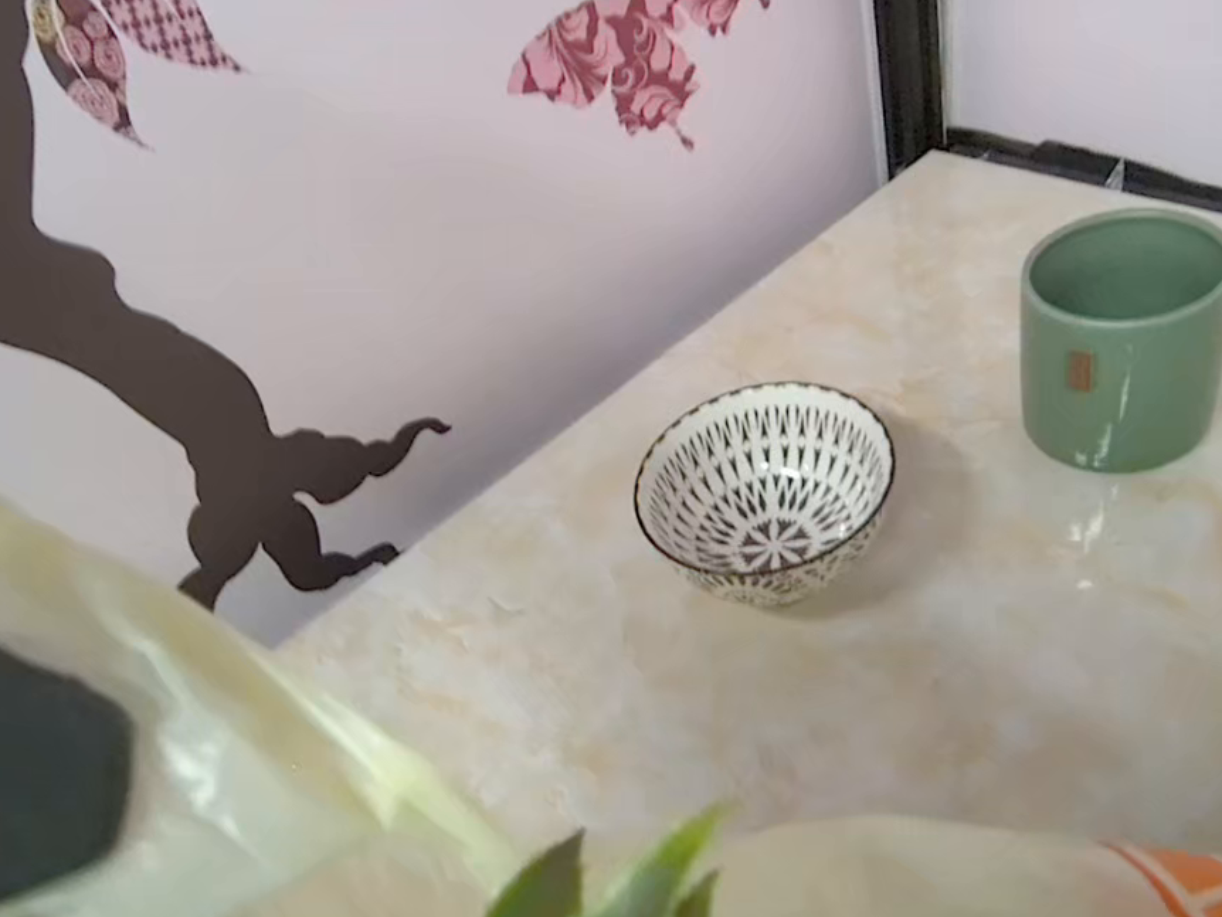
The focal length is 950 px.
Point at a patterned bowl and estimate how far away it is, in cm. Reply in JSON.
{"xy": [760, 488], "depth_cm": 47.3}
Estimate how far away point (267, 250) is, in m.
0.512
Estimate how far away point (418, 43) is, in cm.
50.4
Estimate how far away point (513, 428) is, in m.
0.641
